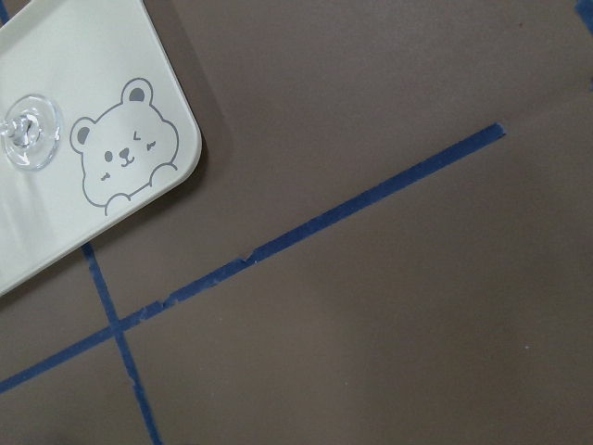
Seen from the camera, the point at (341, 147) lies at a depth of 298 mm.
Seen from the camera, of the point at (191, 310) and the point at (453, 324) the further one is the point at (191, 310).
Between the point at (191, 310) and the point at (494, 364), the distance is 215 mm.
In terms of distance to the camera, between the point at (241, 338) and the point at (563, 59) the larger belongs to the point at (241, 338).
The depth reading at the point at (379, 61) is 292 mm.
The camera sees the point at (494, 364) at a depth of 261 mm.
